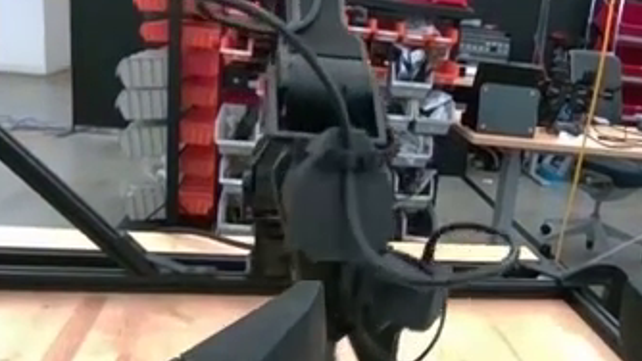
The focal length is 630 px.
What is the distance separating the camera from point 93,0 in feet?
13.51

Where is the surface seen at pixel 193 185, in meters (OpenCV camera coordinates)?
(-0.531, 0.023, 2.756)

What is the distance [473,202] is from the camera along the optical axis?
363.4 cm

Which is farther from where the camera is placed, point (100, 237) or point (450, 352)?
point (100, 237)

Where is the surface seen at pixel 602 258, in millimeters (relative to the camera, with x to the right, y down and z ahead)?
(1498, 414, 3115)

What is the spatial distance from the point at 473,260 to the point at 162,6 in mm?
2133

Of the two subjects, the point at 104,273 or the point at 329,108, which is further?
the point at 104,273

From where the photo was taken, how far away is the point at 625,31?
4.63 m

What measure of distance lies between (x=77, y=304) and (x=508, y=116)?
1.91 metres

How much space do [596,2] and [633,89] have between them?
772mm

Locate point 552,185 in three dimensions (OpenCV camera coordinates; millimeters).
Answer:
(1495, 30, 3837)

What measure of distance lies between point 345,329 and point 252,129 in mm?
2050

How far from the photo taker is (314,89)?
1.374 feet

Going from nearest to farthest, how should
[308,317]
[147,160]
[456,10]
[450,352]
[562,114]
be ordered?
[308,317] → [450,352] → [456,10] → [562,114] → [147,160]

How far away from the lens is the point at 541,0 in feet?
15.87

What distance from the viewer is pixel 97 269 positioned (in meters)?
0.71

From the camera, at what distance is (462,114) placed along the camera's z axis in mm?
2387

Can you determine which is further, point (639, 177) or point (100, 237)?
point (639, 177)

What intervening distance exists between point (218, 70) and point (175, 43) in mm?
192

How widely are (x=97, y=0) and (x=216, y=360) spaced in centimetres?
441.0

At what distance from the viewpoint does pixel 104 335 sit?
616mm

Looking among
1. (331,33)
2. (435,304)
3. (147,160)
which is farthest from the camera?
(147,160)

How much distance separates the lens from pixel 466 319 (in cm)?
68.6
